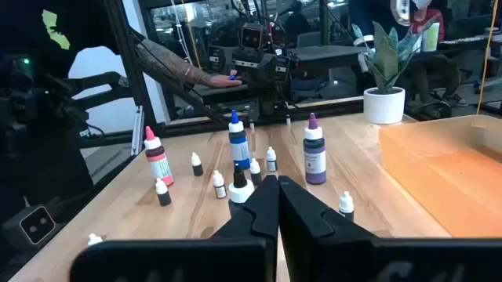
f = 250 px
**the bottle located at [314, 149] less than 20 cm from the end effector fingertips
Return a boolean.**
false

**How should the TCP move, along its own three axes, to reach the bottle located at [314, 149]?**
right 8.6 cm, down 9.8 cm, forward 27.9 cm

